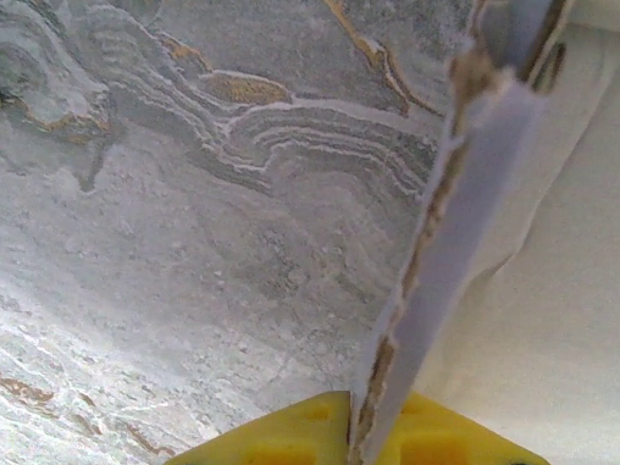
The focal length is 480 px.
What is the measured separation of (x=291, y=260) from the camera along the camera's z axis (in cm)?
10.2

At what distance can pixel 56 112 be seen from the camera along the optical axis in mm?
99

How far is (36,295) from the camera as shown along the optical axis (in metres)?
0.121

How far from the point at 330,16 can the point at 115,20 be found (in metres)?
0.040

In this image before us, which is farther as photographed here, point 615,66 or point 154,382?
point 154,382

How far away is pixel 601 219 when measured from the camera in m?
0.087

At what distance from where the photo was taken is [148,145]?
3.85 inches

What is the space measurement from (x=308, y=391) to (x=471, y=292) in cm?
4.6

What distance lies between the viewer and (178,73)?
9.1 cm

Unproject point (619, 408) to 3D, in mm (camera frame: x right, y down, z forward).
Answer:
(74, 42, 109)

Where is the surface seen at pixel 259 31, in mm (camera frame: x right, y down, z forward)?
(-9, -35, 84)

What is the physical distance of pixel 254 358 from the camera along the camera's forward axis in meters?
0.115

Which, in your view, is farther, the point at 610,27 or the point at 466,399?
the point at 466,399

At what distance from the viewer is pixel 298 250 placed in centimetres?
10.0

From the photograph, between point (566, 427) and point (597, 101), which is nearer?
point (597, 101)

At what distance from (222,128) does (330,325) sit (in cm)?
4.7
